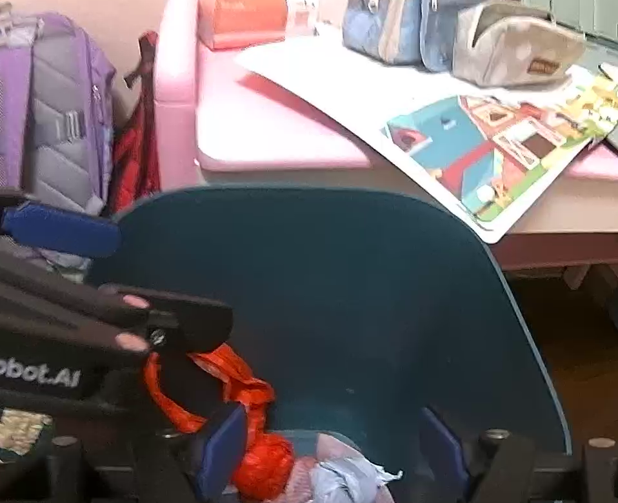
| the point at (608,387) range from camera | 42.4 in |
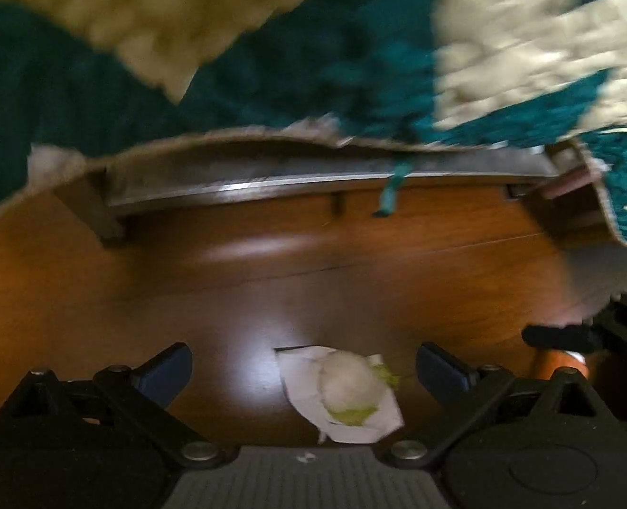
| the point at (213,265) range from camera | 14.5 in |
